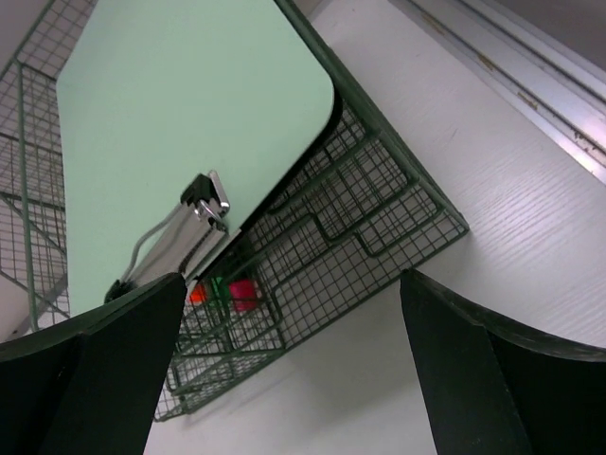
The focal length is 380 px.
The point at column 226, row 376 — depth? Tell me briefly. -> Along the camera's viewing axis, the point at column 226, row 376 is 17in out.
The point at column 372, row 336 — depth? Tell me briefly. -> Along the camera's viewing axis, the point at column 372, row 336 is 14in out.
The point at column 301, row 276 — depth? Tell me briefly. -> Along the camera's viewing axis, the point at column 301, row 276 is 16in out.
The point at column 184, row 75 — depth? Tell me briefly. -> Along the camera's viewing axis, the point at column 184, row 75 is 7in out.
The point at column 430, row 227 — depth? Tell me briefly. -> Along the camera's viewing axis, the point at column 430, row 227 is 14in out.
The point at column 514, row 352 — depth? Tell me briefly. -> Along the camera's viewing axis, the point at column 514, row 352 is 3in out.
